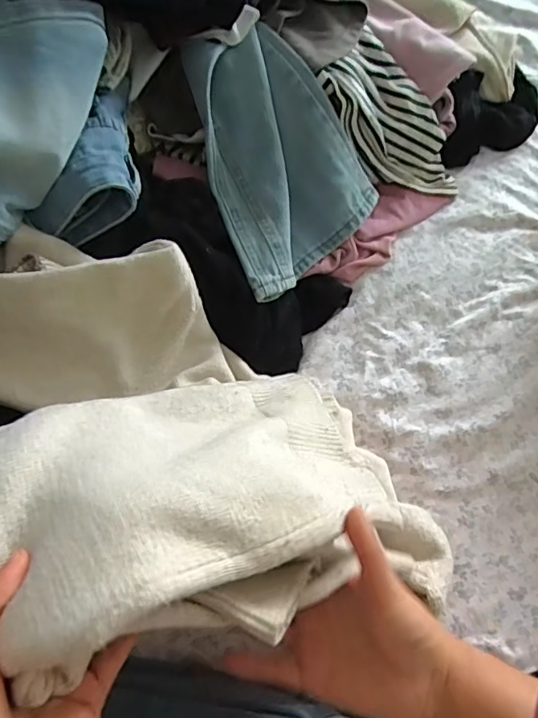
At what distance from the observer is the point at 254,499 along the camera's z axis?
0.303 metres

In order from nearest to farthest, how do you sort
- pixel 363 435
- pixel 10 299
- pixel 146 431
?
pixel 146 431
pixel 10 299
pixel 363 435

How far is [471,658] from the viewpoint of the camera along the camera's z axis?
0.314m

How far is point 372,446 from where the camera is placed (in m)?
0.530

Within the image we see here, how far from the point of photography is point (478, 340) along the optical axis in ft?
1.893

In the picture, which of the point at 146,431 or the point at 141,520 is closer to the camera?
the point at 141,520

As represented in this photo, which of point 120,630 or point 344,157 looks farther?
point 344,157

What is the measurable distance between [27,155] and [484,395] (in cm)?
48.5

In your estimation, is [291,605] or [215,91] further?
[215,91]

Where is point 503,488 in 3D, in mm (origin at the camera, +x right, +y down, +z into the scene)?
(226, 125, 512)

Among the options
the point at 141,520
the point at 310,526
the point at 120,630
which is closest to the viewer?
the point at 120,630

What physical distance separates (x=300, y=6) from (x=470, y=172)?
0.285m

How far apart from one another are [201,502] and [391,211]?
1.516 feet

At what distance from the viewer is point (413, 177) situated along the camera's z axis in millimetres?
640

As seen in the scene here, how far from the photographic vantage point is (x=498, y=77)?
721 mm

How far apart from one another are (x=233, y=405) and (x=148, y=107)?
1.265 ft

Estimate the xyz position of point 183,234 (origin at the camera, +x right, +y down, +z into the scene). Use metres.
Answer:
(-0.088, -0.128, 0.548)

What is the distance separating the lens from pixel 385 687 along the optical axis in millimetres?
316

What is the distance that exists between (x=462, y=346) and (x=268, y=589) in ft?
1.203

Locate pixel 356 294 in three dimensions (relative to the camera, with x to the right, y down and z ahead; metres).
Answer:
(0.098, -0.072, 0.596)

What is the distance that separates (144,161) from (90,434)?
38.1cm

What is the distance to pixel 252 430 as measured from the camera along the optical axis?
0.369 meters

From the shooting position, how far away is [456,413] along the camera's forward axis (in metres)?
0.539
